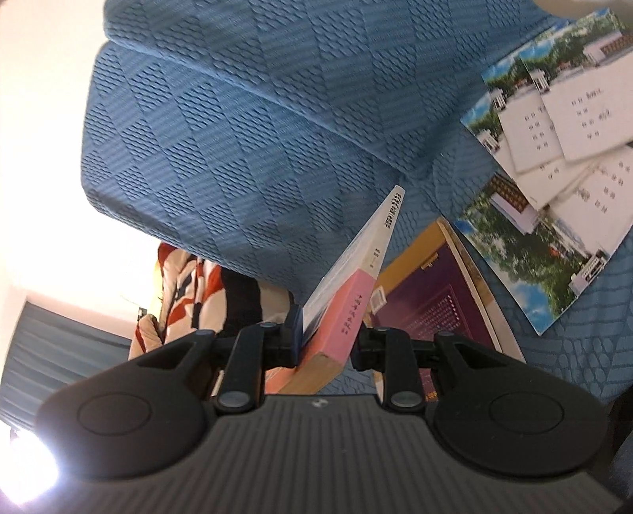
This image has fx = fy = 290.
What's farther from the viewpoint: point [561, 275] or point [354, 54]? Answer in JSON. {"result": "point [354, 54]"}
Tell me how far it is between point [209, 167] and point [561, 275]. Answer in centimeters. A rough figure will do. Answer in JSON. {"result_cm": 49}
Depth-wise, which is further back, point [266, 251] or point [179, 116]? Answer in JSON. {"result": "point [266, 251]"}
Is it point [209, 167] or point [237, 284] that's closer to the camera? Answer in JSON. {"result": "point [209, 167]"}
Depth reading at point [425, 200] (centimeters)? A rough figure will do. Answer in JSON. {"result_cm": 40}
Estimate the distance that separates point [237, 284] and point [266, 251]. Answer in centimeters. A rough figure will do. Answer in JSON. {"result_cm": 13}
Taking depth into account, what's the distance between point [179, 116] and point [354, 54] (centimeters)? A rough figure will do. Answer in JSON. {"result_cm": 26}
